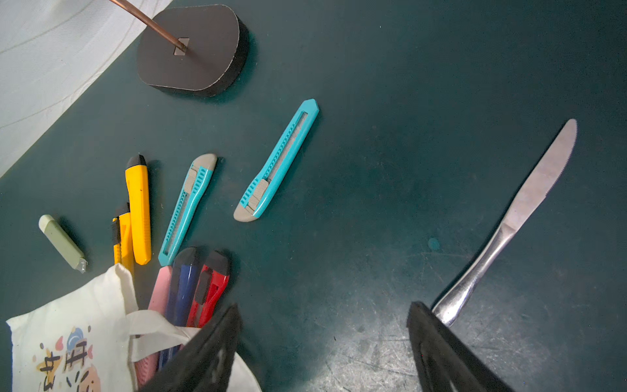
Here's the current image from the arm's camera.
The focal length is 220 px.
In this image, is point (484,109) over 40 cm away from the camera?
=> No
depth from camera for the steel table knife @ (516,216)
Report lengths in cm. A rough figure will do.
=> I'd estimate 18 cm.
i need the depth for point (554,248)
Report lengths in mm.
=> Close to 172 mm.
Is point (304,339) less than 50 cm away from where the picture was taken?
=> Yes
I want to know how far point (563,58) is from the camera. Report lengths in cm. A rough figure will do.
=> That's 19 cm.
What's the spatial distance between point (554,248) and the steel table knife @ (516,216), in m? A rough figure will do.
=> Roughly 0.03 m in a straight line.
